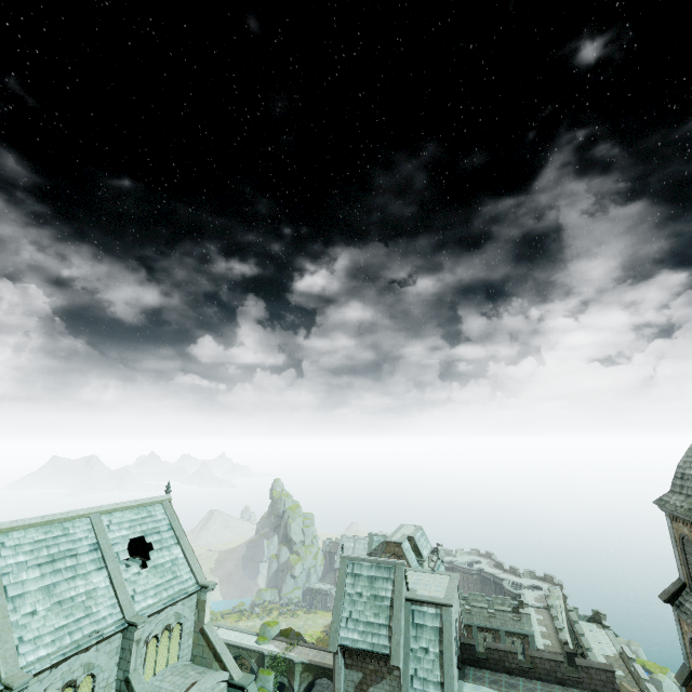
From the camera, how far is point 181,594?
2425cm

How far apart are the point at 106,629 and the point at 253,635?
160 ft

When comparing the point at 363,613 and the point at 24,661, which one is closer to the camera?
the point at 24,661

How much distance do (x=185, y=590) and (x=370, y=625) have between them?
13791 mm

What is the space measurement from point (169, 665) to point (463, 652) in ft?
74.4

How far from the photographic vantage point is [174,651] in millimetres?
25422

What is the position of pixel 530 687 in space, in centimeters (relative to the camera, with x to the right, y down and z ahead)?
(1384, 2560, 2597)

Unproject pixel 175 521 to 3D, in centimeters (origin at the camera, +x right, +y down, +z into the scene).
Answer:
(-1397, 1442, 2839)

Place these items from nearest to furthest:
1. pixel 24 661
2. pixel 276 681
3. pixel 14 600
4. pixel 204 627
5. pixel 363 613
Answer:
pixel 24 661
pixel 14 600
pixel 204 627
pixel 363 613
pixel 276 681

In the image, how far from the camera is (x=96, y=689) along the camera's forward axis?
62.2 feet

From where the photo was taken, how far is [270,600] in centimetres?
7862

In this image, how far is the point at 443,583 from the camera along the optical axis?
2970 cm

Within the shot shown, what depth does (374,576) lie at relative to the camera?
27812 millimetres

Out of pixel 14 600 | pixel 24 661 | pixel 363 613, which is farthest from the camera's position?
pixel 363 613

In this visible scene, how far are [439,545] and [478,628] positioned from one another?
23.8m

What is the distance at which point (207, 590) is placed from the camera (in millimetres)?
25453

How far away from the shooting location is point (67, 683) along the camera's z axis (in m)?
17.8

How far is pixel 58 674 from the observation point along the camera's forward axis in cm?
1745

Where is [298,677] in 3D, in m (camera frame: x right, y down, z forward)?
(-6.75, 47.56, 49.66)

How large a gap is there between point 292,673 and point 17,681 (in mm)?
48309

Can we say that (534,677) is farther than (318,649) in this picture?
No

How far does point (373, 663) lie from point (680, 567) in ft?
74.8
